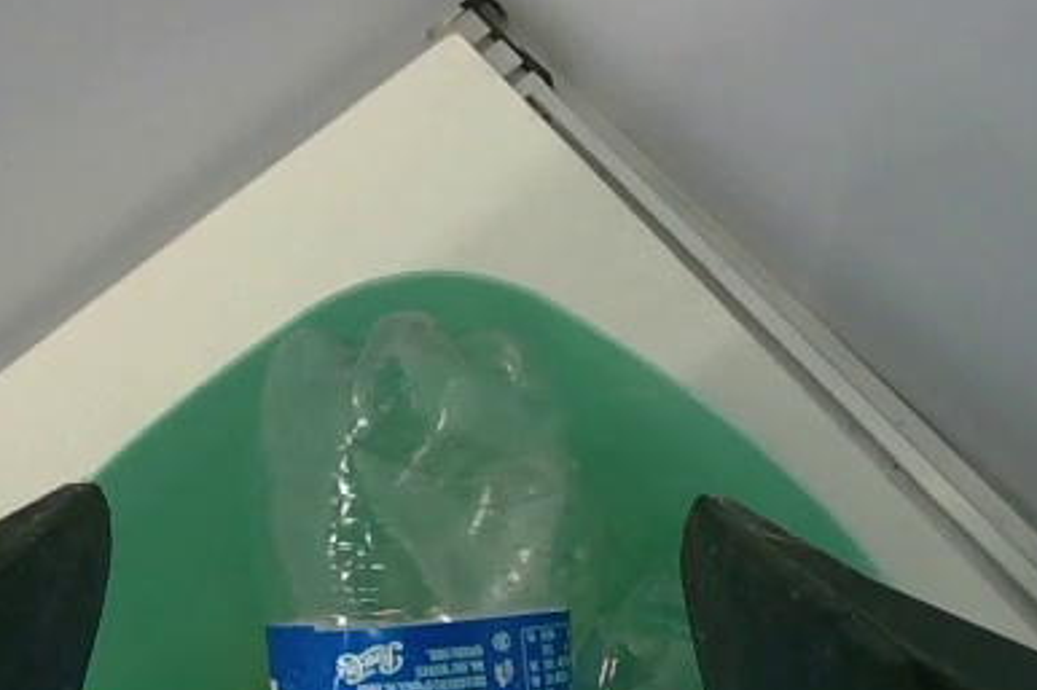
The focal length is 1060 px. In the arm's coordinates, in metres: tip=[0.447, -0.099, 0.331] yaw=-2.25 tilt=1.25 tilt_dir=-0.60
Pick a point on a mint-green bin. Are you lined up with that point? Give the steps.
Mint-green bin: at (181, 656)
Going straight down, the gripper lands at: (485, 597)
Gap right in the image ~ -0.108 m
Gap up in the image ~ 0.002 m
Image right, in the arm's axes = (cos(yaw), sin(yaw)) = (cos(-2.25), sin(-2.25)) = (-0.628, -0.778)
Image up, in the arm's axes = (-sin(yaw), cos(yaw)) = (0.778, -0.628)
Move = gap right * image right + gap up * image up = -0.108 * (-0.628, -0.778) + 0.002 * (0.778, -0.628) = (0.069, 0.083) m
Target = tip + move = (0.447, -0.099) + (0.069, 0.083) = (0.516, -0.016) m
Distance to move = sqrt(0.069**2 + 0.083**2) = 0.108 m
Lined up (within 0.02 m)? 0.108 >= 0.02, so no
